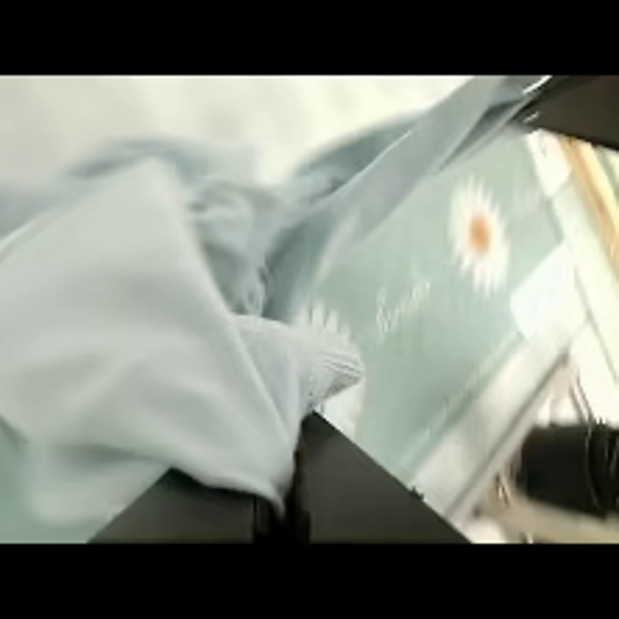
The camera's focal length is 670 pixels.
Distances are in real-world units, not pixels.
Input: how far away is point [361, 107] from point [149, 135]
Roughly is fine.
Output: 232 mm
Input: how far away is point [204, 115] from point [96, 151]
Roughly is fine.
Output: 102 mm
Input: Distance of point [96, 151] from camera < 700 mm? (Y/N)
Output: Y
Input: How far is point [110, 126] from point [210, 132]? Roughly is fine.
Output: 77 mm
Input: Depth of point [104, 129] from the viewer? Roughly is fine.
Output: 446 mm
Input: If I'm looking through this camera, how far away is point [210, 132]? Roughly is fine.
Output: 496 mm
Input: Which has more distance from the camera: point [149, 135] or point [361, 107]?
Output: point [361, 107]
